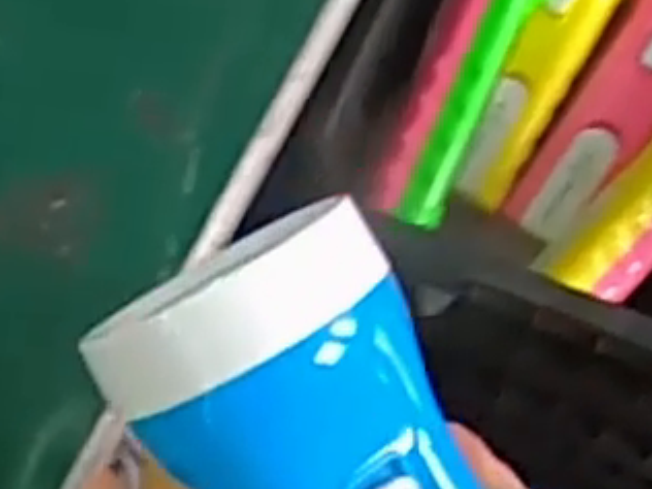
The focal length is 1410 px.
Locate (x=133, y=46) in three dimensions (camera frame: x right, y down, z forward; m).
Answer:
(-0.044, -0.046, 0.325)

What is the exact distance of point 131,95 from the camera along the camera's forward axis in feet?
1.058

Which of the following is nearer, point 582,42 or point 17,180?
point 17,180

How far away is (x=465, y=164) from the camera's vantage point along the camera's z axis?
2.083 feet

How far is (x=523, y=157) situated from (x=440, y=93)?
61 millimetres

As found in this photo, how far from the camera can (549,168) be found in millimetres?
640

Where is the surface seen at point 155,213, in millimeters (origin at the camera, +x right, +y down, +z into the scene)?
(-38, -7, 316)

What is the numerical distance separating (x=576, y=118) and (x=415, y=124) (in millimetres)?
87

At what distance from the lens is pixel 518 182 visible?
643mm

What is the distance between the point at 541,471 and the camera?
3.082 feet

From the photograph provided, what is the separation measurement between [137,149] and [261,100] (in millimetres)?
30

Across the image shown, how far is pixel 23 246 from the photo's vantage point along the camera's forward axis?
0.316m

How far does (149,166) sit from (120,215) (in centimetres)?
1.3

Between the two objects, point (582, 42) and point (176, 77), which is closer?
point (176, 77)

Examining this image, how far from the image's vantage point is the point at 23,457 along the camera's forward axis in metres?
0.305

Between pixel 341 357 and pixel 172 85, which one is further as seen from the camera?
pixel 172 85

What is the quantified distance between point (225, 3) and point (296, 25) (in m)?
0.017

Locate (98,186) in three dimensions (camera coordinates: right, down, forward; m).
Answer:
(-0.051, -0.013, 0.317)

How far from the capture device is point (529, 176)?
64.3 centimetres

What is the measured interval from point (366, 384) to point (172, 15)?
0.124m

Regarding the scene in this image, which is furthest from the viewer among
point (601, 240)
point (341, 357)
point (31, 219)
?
point (601, 240)

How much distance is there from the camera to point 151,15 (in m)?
0.327

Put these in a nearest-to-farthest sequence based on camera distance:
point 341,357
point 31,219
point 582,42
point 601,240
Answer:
point 341,357 < point 31,219 < point 601,240 < point 582,42
